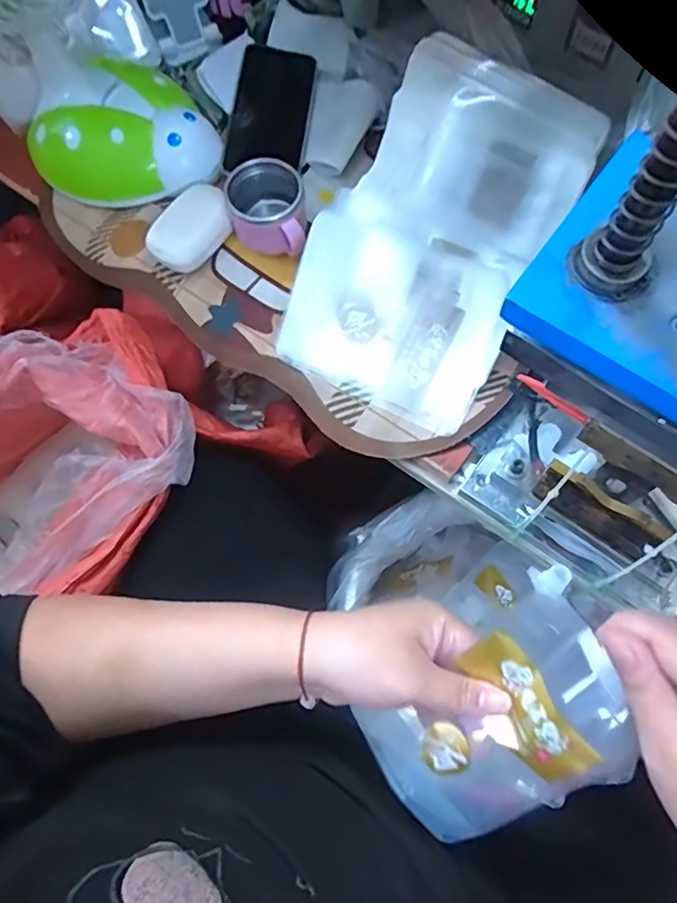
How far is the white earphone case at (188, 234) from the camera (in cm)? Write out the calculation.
Opposite edges: (220, 189), (158, 262)
Physical size: about 9.0 cm
Apparent size = sqrt((220 - 158)^2 + (262 - 189)^2) = 96 px
Focal length: about 530 px
Depth = focal length * physical size / apparent size = 530 * 9.0 / 96 = 49.7 cm
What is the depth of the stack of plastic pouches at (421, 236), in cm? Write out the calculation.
Opposite edges: (532, 74), (365, 402)
Physical size: about 32.3 cm
Apparent size = sqrt((532 - 365)^2 + (402 - 74)^2) = 368 px
Depth = focal length * physical size / apparent size = 530 * 32.3 / 368 = 46.5 cm
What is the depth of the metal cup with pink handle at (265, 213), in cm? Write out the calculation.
Opposite edges: (265, 158), (265, 255)
Physical size: about 8.9 cm
Apparent size = 255 - 158 = 97 px
Depth = focal length * physical size / apparent size = 530 * 8.9 / 97 = 48.6 cm
